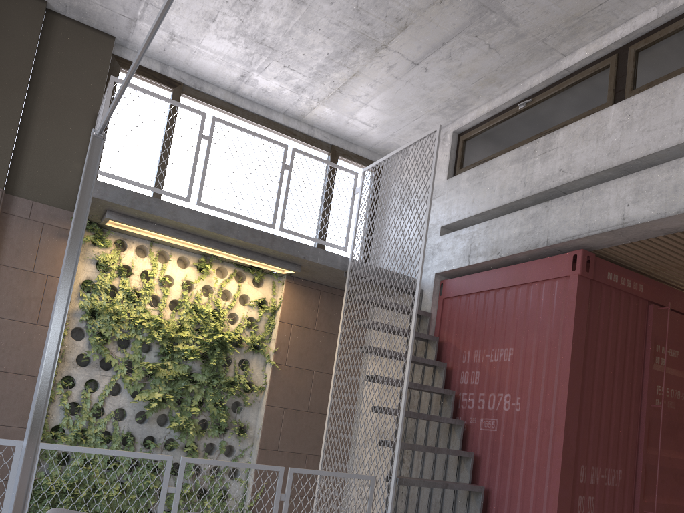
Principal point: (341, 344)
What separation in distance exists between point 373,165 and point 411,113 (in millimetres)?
1088

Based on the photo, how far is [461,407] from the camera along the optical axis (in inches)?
238

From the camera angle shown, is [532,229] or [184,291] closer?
[532,229]

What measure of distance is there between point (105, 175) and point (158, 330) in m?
1.70

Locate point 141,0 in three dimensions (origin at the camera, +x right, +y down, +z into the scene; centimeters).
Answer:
(-192, -330, 561)

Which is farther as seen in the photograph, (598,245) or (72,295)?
(72,295)

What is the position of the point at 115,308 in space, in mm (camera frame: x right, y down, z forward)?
(-2372, -382, 6128)

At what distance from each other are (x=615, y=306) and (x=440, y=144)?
3.01 meters

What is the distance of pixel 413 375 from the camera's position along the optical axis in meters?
6.66

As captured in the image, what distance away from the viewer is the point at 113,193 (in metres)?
5.33

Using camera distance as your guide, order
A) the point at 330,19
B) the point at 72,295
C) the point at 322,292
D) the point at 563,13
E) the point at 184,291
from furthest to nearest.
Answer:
the point at 322,292 > the point at 184,291 > the point at 72,295 > the point at 330,19 > the point at 563,13

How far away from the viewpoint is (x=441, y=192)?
6.89 metres

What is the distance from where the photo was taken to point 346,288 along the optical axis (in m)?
6.33

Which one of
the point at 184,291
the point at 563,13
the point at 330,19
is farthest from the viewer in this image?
the point at 184,291

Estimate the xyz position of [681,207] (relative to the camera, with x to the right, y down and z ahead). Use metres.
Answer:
(2.46, -1.00, 4.25)

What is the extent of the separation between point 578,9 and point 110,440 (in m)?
6.02

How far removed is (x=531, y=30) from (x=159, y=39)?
376cm

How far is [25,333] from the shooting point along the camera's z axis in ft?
18.6

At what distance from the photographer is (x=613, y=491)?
519 cm

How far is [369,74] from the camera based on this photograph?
6265mm

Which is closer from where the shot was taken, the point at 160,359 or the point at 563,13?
the point at 563,13

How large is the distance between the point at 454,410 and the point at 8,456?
440cm

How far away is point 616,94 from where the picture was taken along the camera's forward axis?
16.6ft
